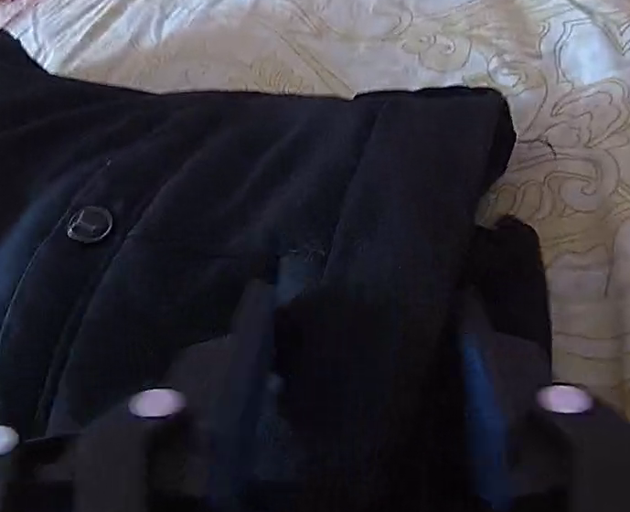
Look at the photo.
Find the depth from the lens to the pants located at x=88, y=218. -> 0.176 meters.
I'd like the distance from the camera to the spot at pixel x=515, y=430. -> 0.079 meters.
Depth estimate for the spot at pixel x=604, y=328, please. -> 0.134 meters.
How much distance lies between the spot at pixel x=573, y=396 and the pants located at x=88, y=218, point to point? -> 0.152 meters.
